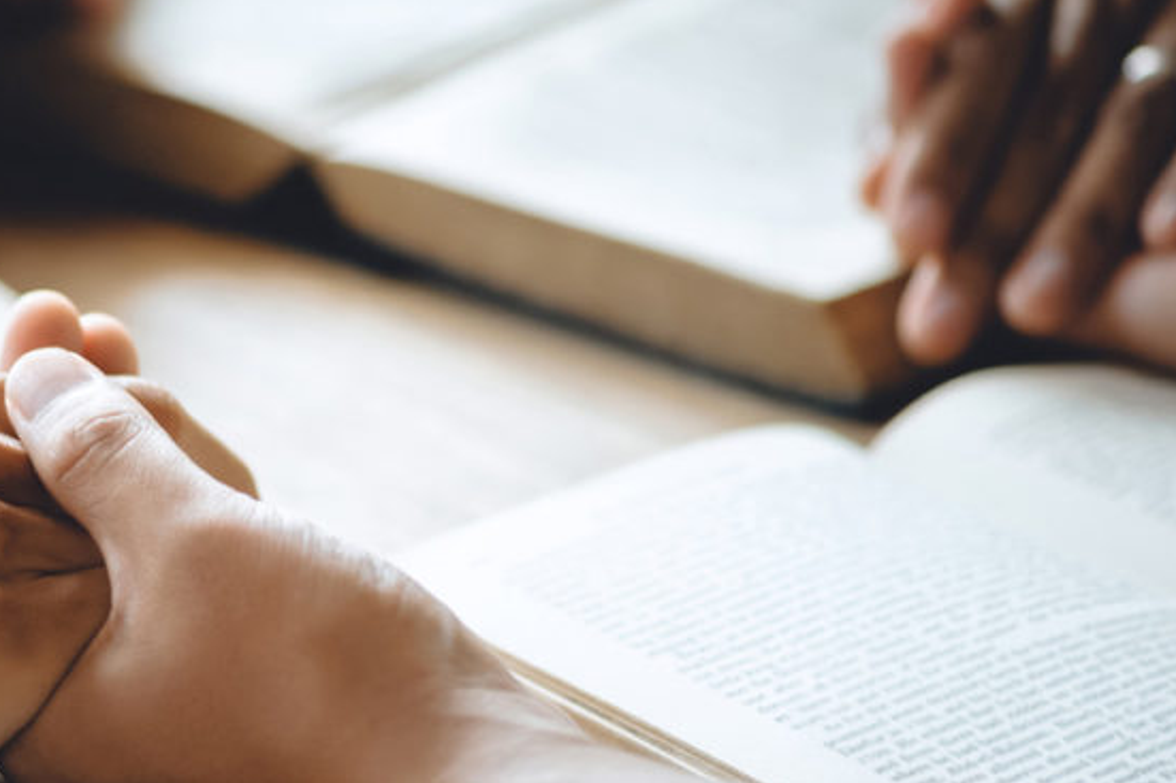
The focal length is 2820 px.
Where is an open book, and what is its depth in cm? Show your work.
Location: (530, 80)
Edges: (11, 60), (856, 152)
Size in pixels = √((856 - 11)² + (152 - 60)²) = 850 px
Physical size ≈ 24.0 cm
Depth = focal length × physical size / size in pixels = 2820 × 24.0 / 850 = 79.6 cm
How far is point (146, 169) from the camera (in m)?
0.796
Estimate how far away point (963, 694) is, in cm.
57.3
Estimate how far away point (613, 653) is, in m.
0.576
